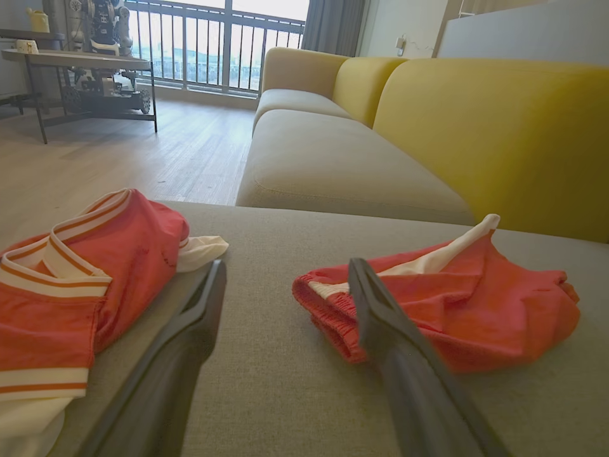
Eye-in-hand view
**Question:** Camera-wise, the spot at <244, 89> or the spot at <339, 211>, which is closer?
**Answer:** spot at <339, 211>

**Question:** How far is the spot at <128, 204> from me, looking through this camera? (Unit: meters)
**Answer:** 0.29

**Question:** The spot at <156, 37> and the spot at <71, 95>: which is further from the camera?
**Answer:** spot at <156, 37>

**Question:** Tell me how far into the scene the spot at <347, 25> sits, measured from the camera. (Unit: meters)
**Answer:** 3.37

**Question:** How far is the spot at <156, 37> located from the spot at <347, 25>? (Unit: meters)
**Answer:** 2.12

**Question:** So how far away from us is the spot at <230, 73> in this picture? (Unit: meters)
**Answer:** 3.69

**Question:** Not the pixel distance, the real one: how far is the spot at <128, 204> from the spot at <244, 89>? (Unit: meters)
**Answer:** 3.89

